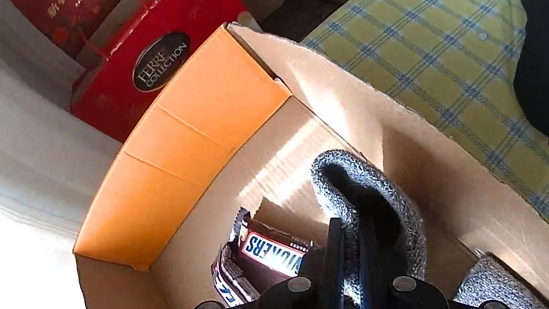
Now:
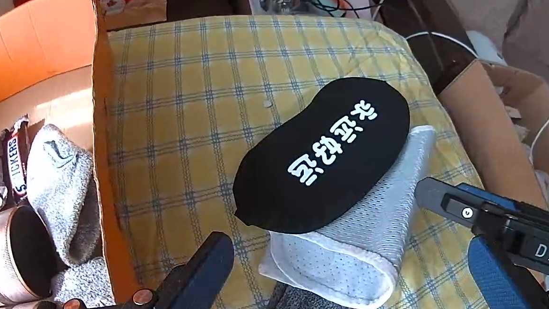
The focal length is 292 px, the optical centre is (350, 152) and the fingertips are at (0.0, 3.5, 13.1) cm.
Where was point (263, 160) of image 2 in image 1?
[540, 77]
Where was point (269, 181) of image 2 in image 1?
out of view
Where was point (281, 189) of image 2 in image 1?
out of view
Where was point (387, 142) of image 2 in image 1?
out of view
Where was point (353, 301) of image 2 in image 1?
out of view
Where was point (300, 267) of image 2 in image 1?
out of view
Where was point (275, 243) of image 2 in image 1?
out of view
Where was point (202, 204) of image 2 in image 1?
[509, 157]
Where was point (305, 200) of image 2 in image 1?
out of view
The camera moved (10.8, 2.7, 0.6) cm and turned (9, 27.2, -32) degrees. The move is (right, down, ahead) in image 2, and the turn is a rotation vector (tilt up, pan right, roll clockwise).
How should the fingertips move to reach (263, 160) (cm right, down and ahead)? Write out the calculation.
Match in image 1: (540, 77)
Lens distortion: too large to triangulate
Depth ≈ 21.3 cm
Right of the camera ≈ -6.5 cm
Down from the camera ≈ 0.6 cm
From the fingertips = (right, down, depth) - fingertips = (-6.5, 0.6, 21.3) - (0.0, 3.5, 13.1) = (-6.5, -2.9, 8.2) cm
Is that point where the fingertips would close? no
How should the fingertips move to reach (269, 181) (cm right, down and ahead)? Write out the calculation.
Match in image 1: out of view, so can't triangulate
Depth ≈ 20.3 cm
Right of the camera ≈ -5.8 cm
Down from the camera ≈ 2.1 cm
From the fingertips = (right, down, depth) - fingertips = (-5.8, 2.1, 20.3) - (0.0, 3.5, 13.1) = (-5.8, -1.4, 7.2) cm
Is that point where the fingertips would close? no
